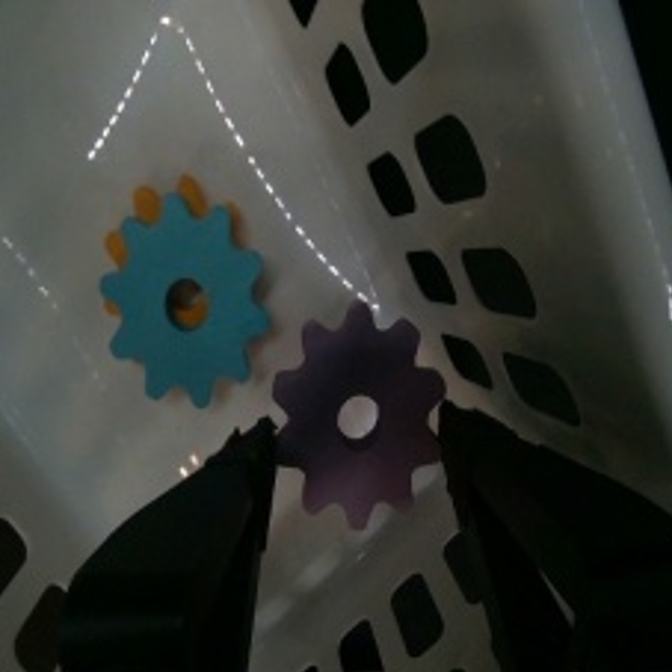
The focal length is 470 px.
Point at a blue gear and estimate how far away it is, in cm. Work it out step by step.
Position in the image: (167, 250)
Endpoints: (118, 306), (251, 291)
Span in pixels = √((251 − 118)² + (306 − 291)²) = 134 px
Physical span ≈ 4.9 cm
Depth = focal length × physical span / span in pixels = 470 × 4.9 / 134 = 17.2 cm
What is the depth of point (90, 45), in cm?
16.0
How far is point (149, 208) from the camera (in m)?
0.170
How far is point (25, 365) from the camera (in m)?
0.175
